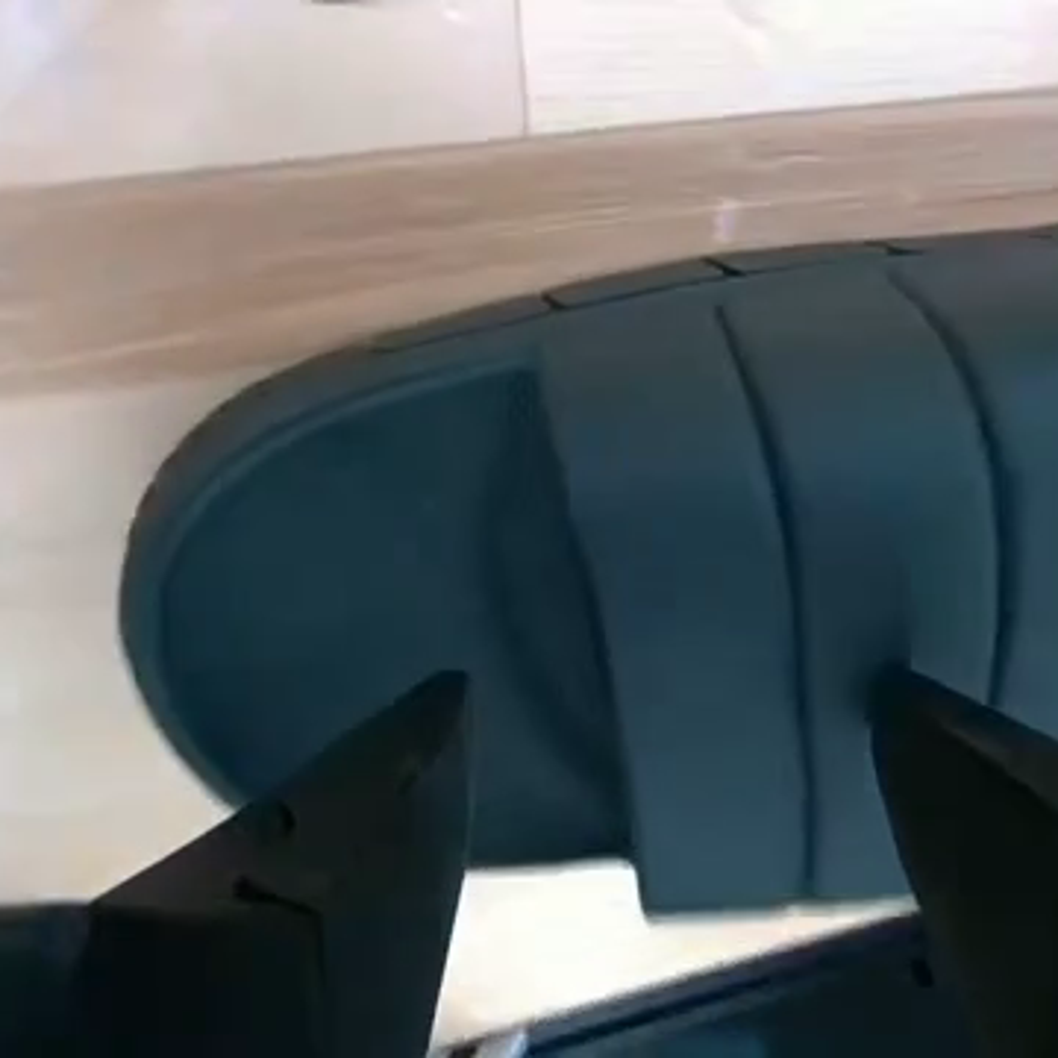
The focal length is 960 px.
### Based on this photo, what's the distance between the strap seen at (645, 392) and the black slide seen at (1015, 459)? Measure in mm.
44 mm

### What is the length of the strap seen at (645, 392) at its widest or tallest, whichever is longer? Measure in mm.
83 mm

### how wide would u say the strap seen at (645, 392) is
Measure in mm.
23 mm

